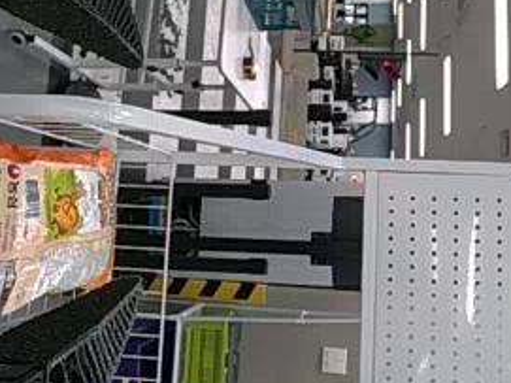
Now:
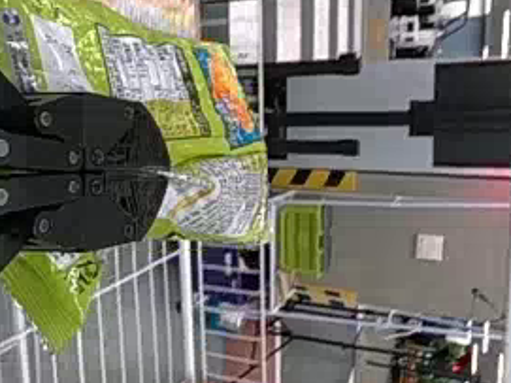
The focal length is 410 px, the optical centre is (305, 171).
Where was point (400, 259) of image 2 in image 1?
[307, 372]
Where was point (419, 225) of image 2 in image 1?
[324, 339]
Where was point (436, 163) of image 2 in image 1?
[335, 286]
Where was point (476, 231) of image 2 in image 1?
hidden
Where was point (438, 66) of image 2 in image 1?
[336, 198]
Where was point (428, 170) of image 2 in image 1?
[333, 284]
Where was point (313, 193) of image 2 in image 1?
[222, 306]
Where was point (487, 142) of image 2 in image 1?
hidden
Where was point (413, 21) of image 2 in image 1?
[328, 126]
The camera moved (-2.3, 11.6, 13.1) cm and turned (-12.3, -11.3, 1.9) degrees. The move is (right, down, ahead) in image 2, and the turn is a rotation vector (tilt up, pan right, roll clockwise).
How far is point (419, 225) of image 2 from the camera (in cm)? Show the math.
In image 1: (324, 339)
Lens distortion: small
Without the rotation = (324, 339) rotated by (12.3, 11.3, -1.9) degrees = (407, 244)
Parallax in y = 244 - 225 = 19 px
Pixels from centre = 244 - 171 = 73 px
Depth = (focal length * move down - pixels from centre * move ahead) / parallax = (410 * 11.6 - 73 * 13.1) / 19 = (4756 - 956.3) / 19 = 3799.7 / 19 = 200.0 cm
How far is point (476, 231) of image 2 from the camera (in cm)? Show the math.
In image 1: hidden, so can't triangulate
Depth: about 192.4 cm
